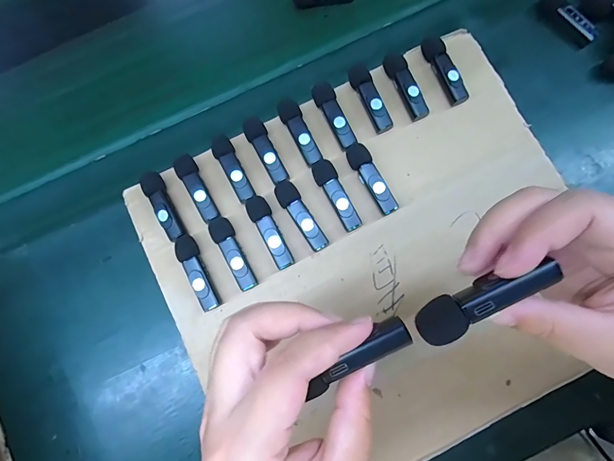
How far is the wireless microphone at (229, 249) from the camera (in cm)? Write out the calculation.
Edges: (215, 218), (250, 289)
Physical span across the line of sight ≈ 6.6 cm
Span in pixels = √((250 - 215)² + (289 - 218)²) = 79 px
Focal length ≈ 370 px
Depth = focal length × physical span / span in pixels = 370 × 6.6 / 79 = 30.9 cm
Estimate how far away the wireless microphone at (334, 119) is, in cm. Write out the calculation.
Edges: (318, 83), (349, 146)
Physical span across the line of sight ≈ 6.2 cm
Span in pixels = √((349 - 318)² + (146 - 83)²) = 70 px
Depth = focal length × physical span / span in pixels = 370 × 6.2 / 70 = 32.8 cm
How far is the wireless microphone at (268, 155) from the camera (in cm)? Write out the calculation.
Edges: (249, 118), (280, 181)
Physical span across the line of sight ≈ 6.2 cm
Span in pixels = √((280 - 249)² + (181 - 118)²) = 70 px
Depth = focal length × physical span / span in pixels = 370 × 6.2 / 70 = 32.8 cm
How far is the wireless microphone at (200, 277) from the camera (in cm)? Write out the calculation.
Edges: (180, 236), (210, 310)
Physical span across the line of sight ≈ 6.7 cm
Span in pixels = √((210 - 180)² + (310 - 236)²) = 80 px
Depth = focal length × physical span / span in pixels = 370 × 6.7 / 80 = 31.0 cm
